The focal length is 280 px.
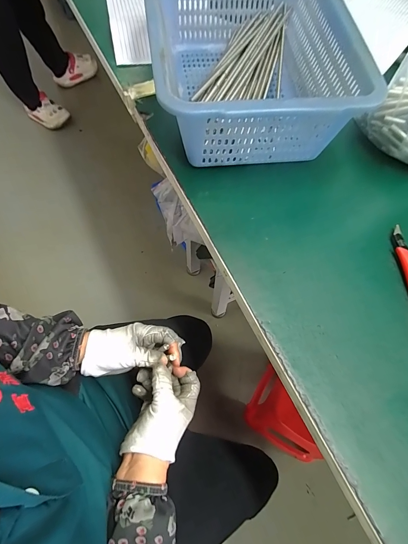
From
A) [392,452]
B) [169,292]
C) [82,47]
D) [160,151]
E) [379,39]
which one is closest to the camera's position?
[392,452]

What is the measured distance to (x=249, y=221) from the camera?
13.55 inches

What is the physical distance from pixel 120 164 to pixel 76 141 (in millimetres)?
251

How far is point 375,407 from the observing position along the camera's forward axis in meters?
0.244

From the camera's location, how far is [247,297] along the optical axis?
295 mm

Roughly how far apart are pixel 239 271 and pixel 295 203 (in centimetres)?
12.8

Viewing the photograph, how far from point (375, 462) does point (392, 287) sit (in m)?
0.185

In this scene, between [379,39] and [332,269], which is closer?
[332,269]

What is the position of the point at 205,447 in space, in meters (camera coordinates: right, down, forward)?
(0.003, 0.312, 0.444)

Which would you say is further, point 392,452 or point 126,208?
point 126,208

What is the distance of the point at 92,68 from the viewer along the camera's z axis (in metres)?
1.862

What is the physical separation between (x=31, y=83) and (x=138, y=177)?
60.6 cm

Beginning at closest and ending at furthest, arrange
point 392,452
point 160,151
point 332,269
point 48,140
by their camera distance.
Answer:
point 392,452 → point 332,269 → point 160,151 → point 48,140

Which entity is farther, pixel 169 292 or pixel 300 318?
pixel 169 292

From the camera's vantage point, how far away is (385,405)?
0.245 meters

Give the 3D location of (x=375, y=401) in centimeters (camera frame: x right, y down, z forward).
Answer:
(16.3, 12.5, 24.7)

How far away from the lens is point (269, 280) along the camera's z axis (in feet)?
1.000

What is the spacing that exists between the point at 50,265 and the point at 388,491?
1.636 meters

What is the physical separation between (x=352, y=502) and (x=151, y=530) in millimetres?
178

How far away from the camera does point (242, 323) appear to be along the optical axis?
3.507 ft

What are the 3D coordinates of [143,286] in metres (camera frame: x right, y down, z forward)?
(-0.266, 0.084, 1.236)

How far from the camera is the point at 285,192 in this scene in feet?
1.227

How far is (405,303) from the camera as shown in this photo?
0.304 metres
